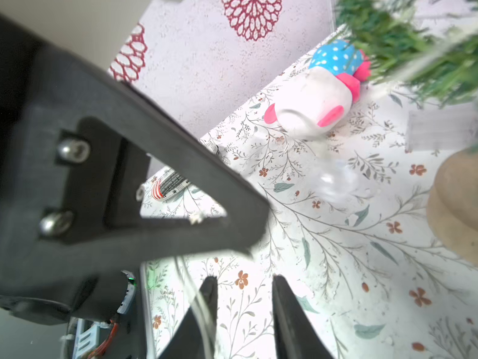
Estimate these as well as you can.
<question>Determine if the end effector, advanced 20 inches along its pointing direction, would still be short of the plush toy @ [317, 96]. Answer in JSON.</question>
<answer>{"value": false}</answer>
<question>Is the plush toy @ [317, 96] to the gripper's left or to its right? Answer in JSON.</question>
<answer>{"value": "right"}</answer>
